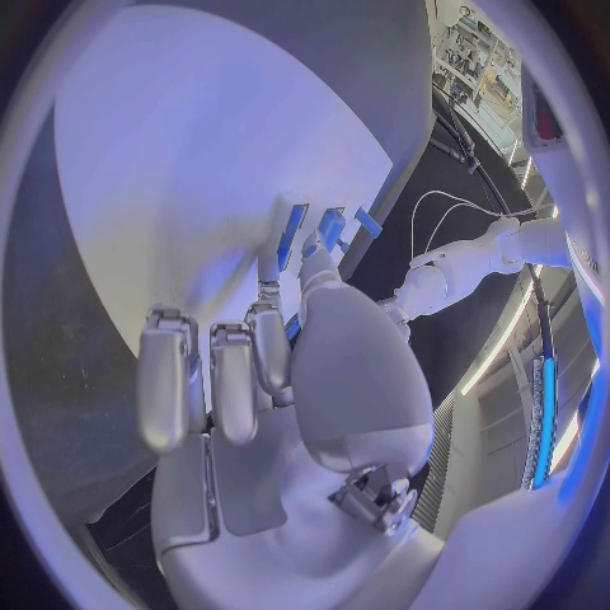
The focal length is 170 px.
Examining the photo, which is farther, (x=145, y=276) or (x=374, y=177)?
(x=374, y=177)

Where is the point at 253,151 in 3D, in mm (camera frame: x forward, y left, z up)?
(69, 22, 59)

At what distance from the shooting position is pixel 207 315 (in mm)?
120

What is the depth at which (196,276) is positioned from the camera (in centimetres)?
9.0

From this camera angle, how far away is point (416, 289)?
31.4 centimetres

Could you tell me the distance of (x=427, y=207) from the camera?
0.53m

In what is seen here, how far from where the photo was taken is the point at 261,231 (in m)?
0.11

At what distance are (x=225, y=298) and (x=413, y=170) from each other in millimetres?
765

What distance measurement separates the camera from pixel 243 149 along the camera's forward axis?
0.06 metres

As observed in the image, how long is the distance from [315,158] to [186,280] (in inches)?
4.16

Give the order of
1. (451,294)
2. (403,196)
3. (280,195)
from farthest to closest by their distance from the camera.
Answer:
(403,196)
(451,294)
(280,195)

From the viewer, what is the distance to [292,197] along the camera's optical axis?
0.371 ft

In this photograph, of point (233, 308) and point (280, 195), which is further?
point (233, 308)

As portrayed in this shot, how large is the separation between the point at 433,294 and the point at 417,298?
1.52 inches

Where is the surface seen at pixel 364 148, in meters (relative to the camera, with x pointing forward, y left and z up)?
(0.140, -0.066, 0.127)

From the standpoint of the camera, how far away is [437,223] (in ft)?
1.72

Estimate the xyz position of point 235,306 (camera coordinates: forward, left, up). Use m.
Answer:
(0.145, 0.056, -0.002)

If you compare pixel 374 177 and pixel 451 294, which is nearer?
pixel 374 177

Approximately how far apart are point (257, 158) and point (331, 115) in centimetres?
5.9

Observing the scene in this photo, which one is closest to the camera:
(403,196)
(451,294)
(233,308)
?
(233,308)

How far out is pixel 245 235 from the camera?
0.338 feet

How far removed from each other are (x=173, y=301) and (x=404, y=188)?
2.576 feet

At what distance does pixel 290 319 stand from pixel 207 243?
25.5cm
